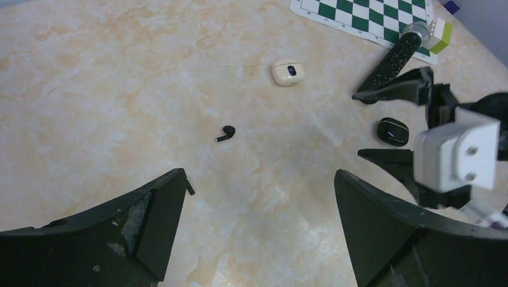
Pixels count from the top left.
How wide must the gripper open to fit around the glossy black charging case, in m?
0.054 m.
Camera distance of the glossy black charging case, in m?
0.421 m.
